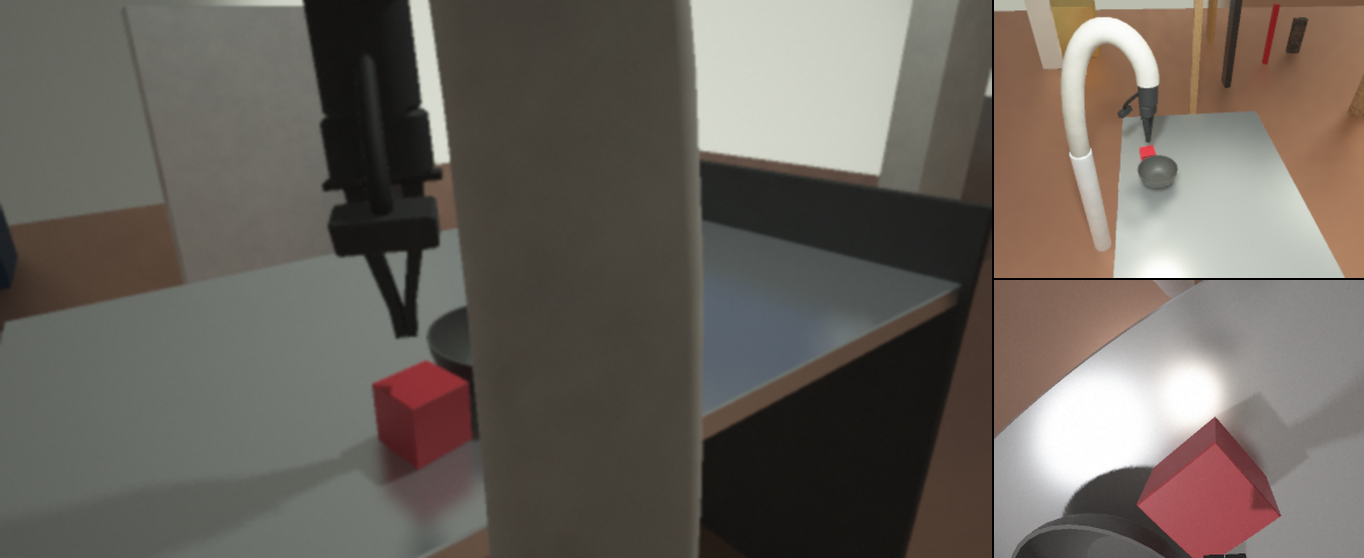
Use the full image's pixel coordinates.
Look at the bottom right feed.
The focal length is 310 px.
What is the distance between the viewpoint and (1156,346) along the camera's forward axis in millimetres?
200

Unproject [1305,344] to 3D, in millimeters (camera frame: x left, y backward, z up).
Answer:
(-83, -189, 51)

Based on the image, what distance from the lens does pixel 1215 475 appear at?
0.510 feet

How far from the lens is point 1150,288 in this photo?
32.25 inches

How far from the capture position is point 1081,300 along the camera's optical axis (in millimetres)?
845

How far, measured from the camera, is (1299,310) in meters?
0.184

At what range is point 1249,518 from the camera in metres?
0.159

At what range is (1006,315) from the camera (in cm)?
87.7

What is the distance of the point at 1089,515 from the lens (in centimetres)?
18.7
